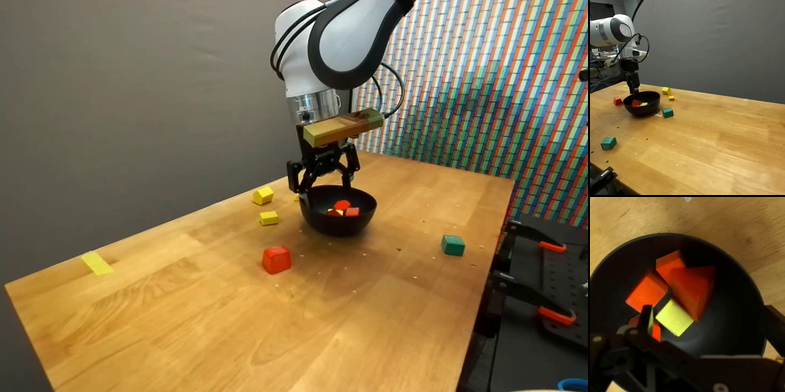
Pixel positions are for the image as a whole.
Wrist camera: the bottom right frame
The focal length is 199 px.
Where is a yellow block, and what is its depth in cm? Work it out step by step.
Location: (675, 318)
Edges: (663, 307), (686, 329)
Size in pixels = √((686 - 663)² + (329 - 307)²) = 32 px
Actual size ≈ 3.6 cm
Distance = focal length × actual size / size in pixels = 199 × 3.6 / 32 = 22.4 cm
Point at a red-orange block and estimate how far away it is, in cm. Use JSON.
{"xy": [647, 292], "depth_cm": 20.5}
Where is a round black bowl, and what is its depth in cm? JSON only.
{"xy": [736, 286], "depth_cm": 19.3}
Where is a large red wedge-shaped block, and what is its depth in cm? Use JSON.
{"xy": [692, 286], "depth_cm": 19.1}
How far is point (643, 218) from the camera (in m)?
0.224
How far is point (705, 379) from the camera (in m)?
0.071
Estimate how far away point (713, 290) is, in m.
0.219
